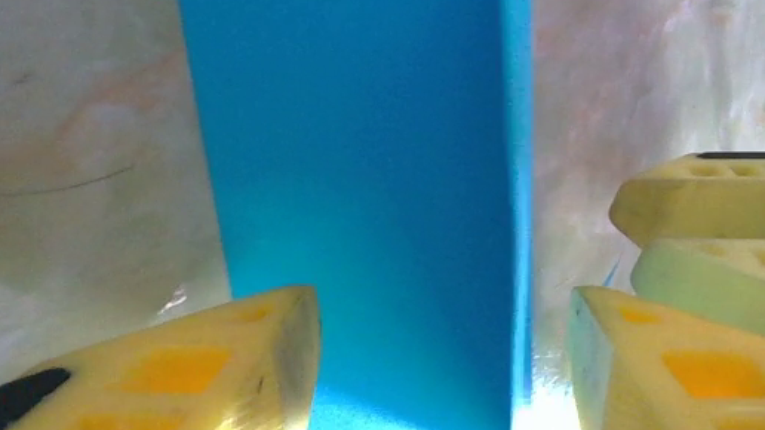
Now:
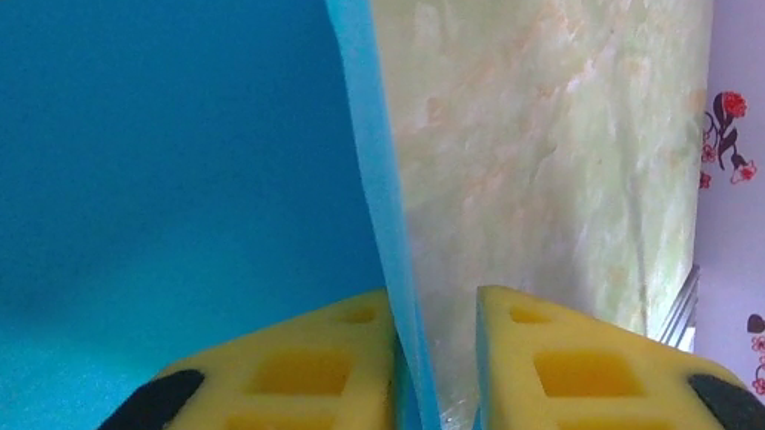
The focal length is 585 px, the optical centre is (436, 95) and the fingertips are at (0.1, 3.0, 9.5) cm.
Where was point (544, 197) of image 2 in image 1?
[641, 136]
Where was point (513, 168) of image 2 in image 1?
[613, 104]
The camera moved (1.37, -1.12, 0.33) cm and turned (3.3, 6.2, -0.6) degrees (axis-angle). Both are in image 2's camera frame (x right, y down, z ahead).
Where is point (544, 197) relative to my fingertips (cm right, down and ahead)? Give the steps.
Same point in image 1: (641, 136)
Lens distortion: small
Corrected for the turn = (641, 136) rotated by (-3.3, -6.2, 0.6) degrees = (573, 170)
Disparity in x = 573 − 544 = 29 px
Pixels from centre = 573 − 436 = 137 px
Depth = (focal length × move right − pixels from centre × move ahead) ÷ disparity = (585 × 1.37 − 137 × 0.33) ÷ 29 = (801.45 − 45.21) ÷ 29 = 756.24 ÷ 29 = 26.1 cm
Right of the camera = (x − centre x) × depth ÷ focal length = (544 − 436) × 26.1 ÷ 585 = 4.8 cm
Down from the camera = (y − centre y) × depth ÷ focal length = (197 − 95) × 26.1 ÷ 585 = 4.6 cm
From the fingertips = (right, down, depth) − fingertips = (4.8, 4.6, 26.1) − (0.1, 3.0, 9.5) = (4.7, 1.6, 16.6) cm
Would closing now pinch that exact spot? no
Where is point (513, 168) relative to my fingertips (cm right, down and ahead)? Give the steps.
Same point in image 1: (613, 104)
Lens distortion: small
Corrected for the turn = (613, 104) rotated by (-3.3, -6.2, 0.6) degrees = (546, 139)
Disparity in x = 546 − 513 = 33 px
Pixels from centre = 546 − 436 = 110 px
Depth = (focal length × move right − pixels from centre × move ahead) ÷ disparity = (585 × 1.37 − 110 × 0.33) ÷ 33 = (801.45 − 36.3) ÷ 33 = 765.15 ÷ 33 = 23.2 cm
Right of the camera = (x − centre x) × depth ÷ focal length = (513 − 436) × 23.2 ÷ 585 = 3.1 cm
Down from the camera = (y − centre y) × depth ÷ focal length = (168 − 95) × 23.2 ÷ 585 = 2.9 cm
From the fingertips = (right, down, depth) − fingertips = (3.1, 2.9, 23.2) − (0.1, 3.0, 9.5) = (3.0, -0.1, 13.7) cm
Would closing now pinch that exact spot? no
